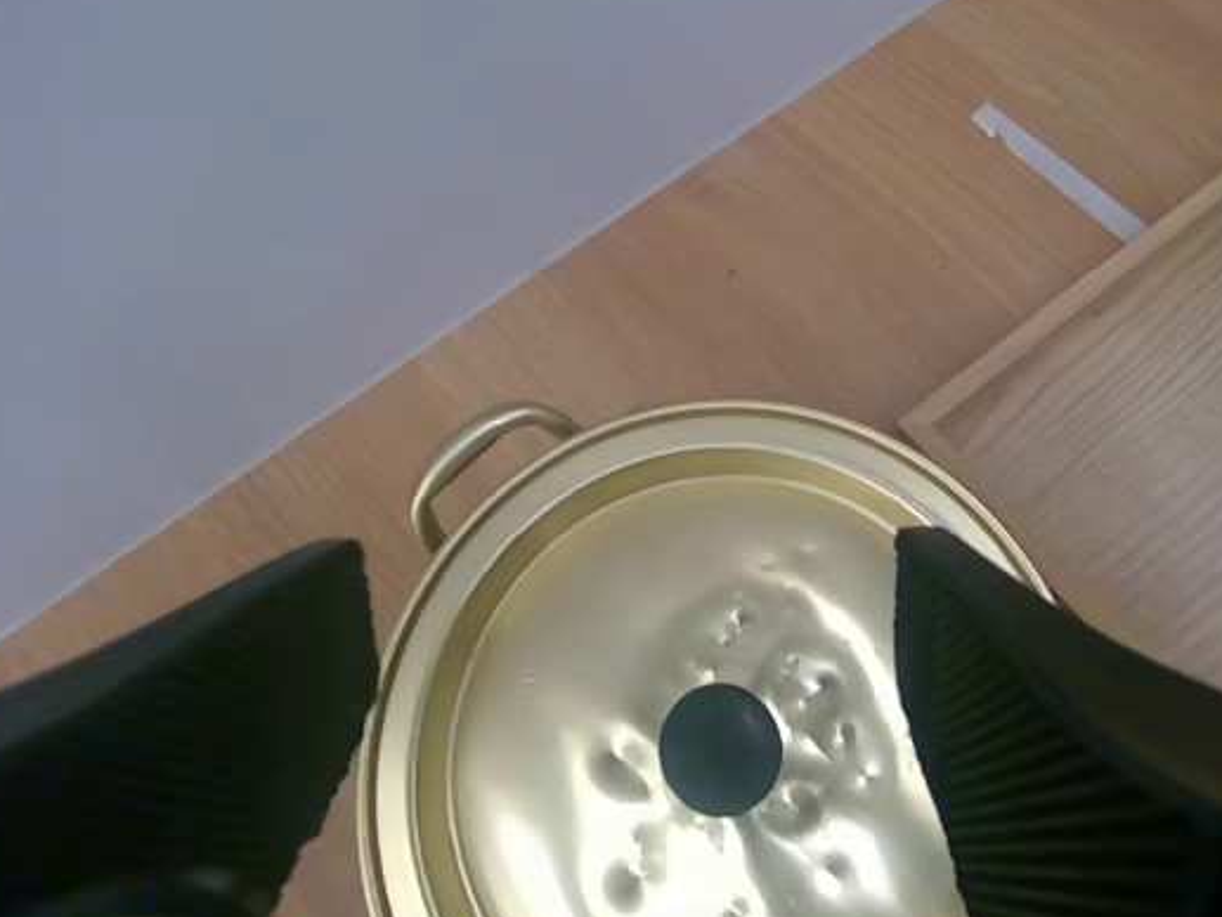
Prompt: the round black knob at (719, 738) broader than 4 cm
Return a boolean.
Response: False

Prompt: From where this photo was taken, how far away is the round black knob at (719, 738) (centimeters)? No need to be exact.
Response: 19

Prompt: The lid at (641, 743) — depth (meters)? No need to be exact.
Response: 0.21

